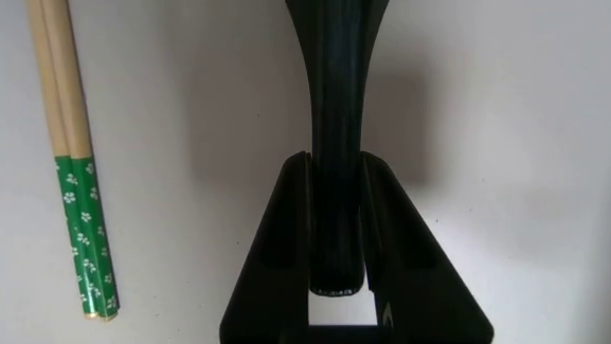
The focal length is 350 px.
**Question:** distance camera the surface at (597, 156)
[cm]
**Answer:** 14.4 cm

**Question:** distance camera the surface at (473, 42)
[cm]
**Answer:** 13.3 cm

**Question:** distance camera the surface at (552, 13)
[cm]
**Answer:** 13.1 cm

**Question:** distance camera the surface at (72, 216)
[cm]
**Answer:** 15.2 cm

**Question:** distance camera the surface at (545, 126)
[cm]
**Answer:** 14.3 cm

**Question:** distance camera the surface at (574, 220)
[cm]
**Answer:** 15.4 cm

